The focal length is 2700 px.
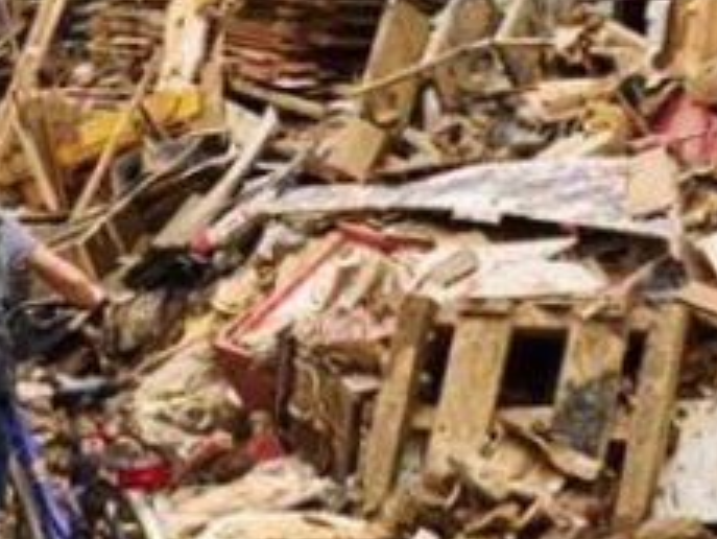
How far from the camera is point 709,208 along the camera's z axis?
36.1 feet

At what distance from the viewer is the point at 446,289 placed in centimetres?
1044

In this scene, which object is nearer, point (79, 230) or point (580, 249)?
point (580, 249)

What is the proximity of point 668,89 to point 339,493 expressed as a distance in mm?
4161

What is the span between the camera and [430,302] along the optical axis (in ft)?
31.9

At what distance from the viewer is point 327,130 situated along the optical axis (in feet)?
49.1

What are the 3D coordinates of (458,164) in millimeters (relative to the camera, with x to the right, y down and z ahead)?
(502, -527, 13582)

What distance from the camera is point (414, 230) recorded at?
12.2 meters

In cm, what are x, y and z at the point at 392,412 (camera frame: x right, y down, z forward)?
(12, 50, 959)

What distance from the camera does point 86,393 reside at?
7.48 metres

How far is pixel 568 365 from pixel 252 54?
7.67 metres

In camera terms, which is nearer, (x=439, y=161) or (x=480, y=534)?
(x=480, y=534)

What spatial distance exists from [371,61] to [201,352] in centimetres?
307

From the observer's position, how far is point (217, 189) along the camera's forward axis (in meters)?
15.0

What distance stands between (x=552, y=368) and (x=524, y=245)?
127 centimetres

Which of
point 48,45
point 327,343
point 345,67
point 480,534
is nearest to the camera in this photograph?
point 480,534

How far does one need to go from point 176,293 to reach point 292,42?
3399 mm

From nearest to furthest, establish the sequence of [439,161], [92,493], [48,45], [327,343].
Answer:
1. [92,493]
2. [327,343]
3. [439,161]
4. [48,45]

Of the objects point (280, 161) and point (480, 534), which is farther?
point (280, 161)

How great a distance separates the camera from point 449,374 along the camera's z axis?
31.5 feet

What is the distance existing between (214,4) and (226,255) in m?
4.14

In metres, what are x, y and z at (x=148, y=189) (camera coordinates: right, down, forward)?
(-1.21, -0.46, 15.60)

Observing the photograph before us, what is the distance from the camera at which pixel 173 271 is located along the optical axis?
45.7 feet
